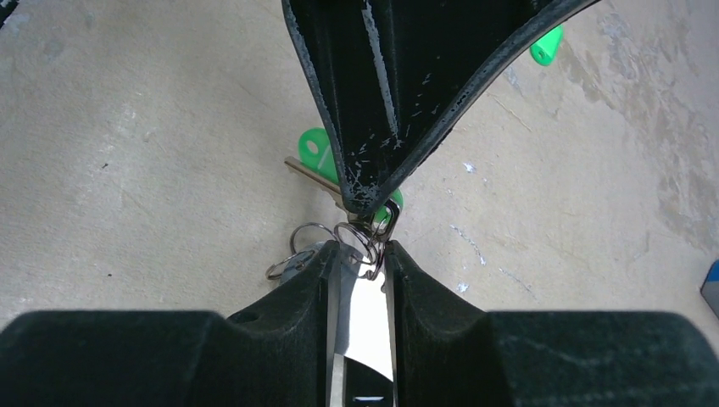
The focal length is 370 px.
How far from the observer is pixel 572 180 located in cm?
25.3

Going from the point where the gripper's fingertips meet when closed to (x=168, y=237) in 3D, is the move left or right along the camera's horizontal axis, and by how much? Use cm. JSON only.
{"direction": "left", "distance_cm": 8.0}

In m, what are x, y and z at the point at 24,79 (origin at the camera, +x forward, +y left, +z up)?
(0.144, 0.135, 0.052)

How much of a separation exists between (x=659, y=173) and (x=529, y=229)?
16.0 cm

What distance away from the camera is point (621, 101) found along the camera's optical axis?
0.30 m

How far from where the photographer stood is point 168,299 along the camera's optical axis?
0.477 feet

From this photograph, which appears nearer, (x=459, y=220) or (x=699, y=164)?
(x=459, y=220)

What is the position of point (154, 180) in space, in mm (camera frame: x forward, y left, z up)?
(153, 89, 12)

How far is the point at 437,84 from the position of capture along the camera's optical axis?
0.325 feet

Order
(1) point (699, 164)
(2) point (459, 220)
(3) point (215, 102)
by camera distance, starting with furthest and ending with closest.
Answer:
(1) point (699, 164)
(2) point (459, 220)
(3) point (215, 102)

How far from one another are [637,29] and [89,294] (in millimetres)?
455

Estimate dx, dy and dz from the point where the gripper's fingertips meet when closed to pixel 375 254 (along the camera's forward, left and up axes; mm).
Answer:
(11, -5, -4)

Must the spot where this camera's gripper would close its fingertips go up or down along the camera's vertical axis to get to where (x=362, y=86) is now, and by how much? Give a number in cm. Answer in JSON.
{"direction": "up", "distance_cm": 5.2}

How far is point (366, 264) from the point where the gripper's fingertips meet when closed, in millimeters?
19

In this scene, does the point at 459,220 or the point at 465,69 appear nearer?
the point at 465,69

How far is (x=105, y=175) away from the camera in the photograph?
0.15m

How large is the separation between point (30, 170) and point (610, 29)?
0.41 m

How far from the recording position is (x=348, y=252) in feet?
0.54

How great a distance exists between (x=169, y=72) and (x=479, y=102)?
0.18 metres

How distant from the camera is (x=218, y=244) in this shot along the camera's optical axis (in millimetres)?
157

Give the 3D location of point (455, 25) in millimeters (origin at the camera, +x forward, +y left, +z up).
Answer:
(90, -22, 46)

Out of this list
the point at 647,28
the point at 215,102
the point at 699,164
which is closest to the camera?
the point at 215,102

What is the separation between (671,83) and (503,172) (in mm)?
245

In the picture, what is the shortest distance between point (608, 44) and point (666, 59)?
8.3 cm

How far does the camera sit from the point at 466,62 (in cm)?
9.2

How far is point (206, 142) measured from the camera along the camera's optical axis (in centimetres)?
16.5

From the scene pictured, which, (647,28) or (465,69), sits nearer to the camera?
(465,69)
